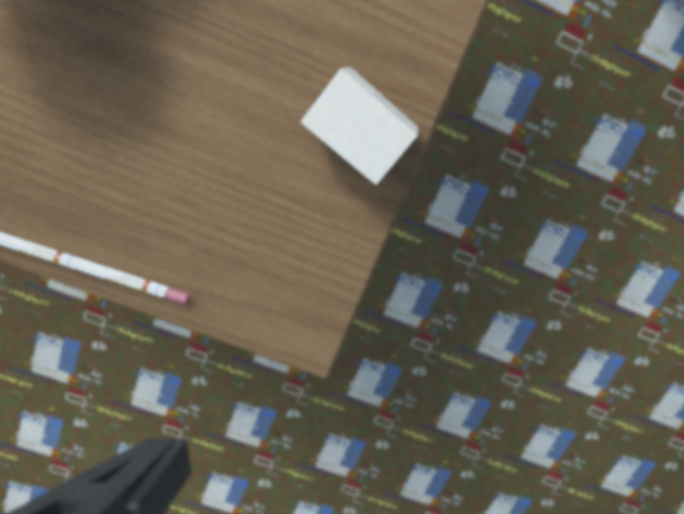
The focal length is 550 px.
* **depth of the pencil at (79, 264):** 37.6 centimeters.
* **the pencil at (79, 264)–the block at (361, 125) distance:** 20.5 centimeters.
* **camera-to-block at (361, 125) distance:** 29.1 centimeters.
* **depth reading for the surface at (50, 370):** 118.5 centimeters.
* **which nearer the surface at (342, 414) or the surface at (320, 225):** The surface at (320, 225).
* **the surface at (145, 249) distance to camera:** 37.3 centimeters.
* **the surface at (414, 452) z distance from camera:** 113.4 centimeters.
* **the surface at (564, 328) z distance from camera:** 98.8 centimeters.
